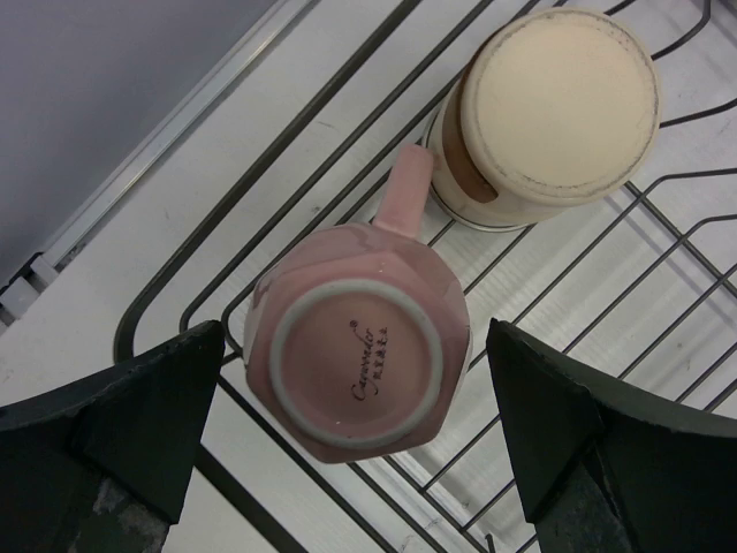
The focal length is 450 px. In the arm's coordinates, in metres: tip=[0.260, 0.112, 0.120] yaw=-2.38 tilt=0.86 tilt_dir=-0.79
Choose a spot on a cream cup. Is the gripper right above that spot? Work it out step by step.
Cream cup: pixel (559, 110)
Spot straight below the gripper: (350, 354)
Offset right in the image ≈ 0.067 m
Offset up in the image ≈ 0.079 m
Image right, in the arm's axes = (cos(yaw), sin(yaw)) = (cos(-2.38), sin(-2.38)) = (-0.724, -0.690)
Image up, in the arm's axes = (-sin(yaw), cos(yaw)) = (0.690, -0.724)
Move = offset right × image right + offset up × image up = 0.067 × (-0.724, -0.690) + 0.079 × (0.690, -0.724) = (0.006, -0.103) m
Goal = tip + move = (0.260, 0.112) + (0.006, -0.103) = (0.266, 0.009) m
Distance to move = √(0.006² + (-0.103)²) = 0.103 m
Lined up (within 0.02 m)? 0.103 ≥ 0.02, so no
